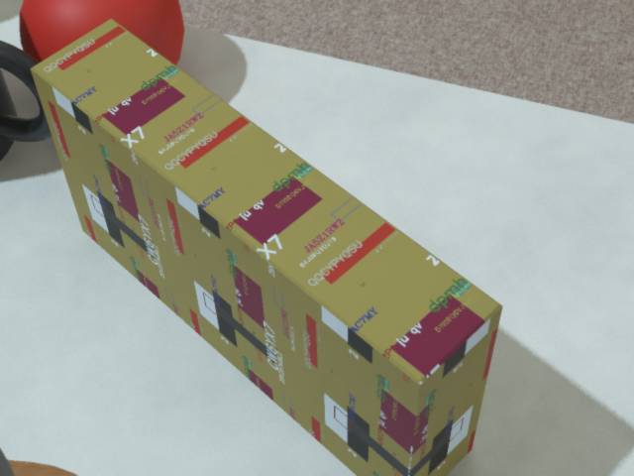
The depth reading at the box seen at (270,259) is 30 cm.
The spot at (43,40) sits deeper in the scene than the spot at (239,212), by 11 cm.
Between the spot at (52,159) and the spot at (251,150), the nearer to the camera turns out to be the spot at (251,150).
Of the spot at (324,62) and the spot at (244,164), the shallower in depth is the spot at (244,164).
